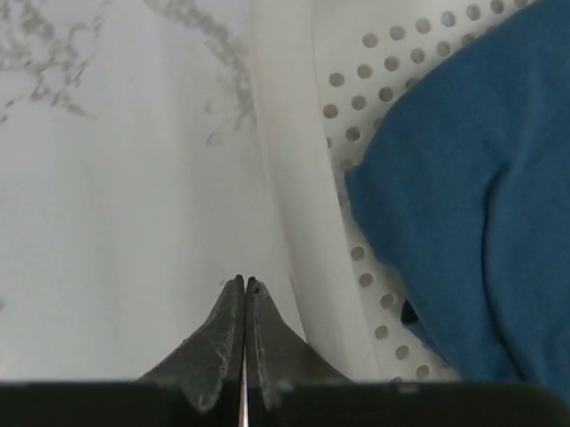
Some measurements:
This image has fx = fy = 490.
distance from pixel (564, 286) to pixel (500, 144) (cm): 6.2
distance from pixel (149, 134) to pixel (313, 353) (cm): 11.4
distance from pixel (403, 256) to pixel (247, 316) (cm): 8.5
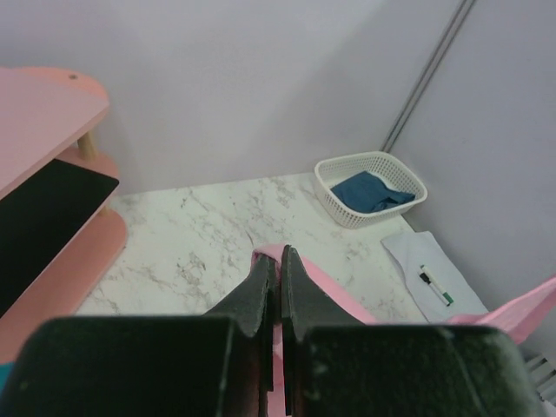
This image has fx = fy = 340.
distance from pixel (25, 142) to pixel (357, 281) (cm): 73.0
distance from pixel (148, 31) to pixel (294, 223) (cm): 56.8
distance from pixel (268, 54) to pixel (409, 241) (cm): 64.7
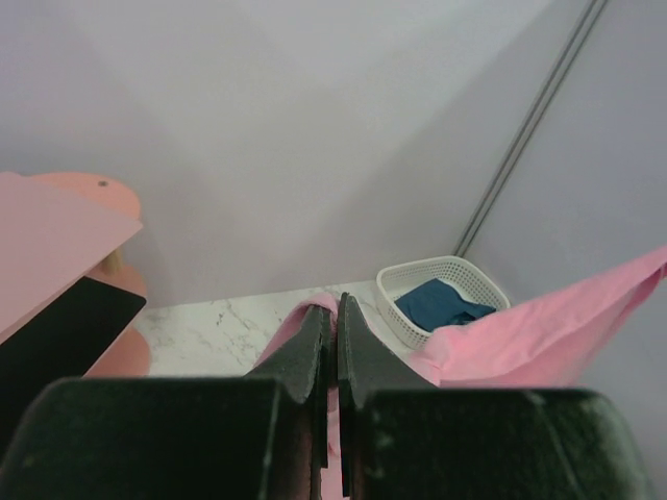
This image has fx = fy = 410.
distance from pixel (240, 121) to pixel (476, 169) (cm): 61.2
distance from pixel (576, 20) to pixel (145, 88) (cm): 85.8
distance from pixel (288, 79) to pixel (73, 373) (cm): 54.3
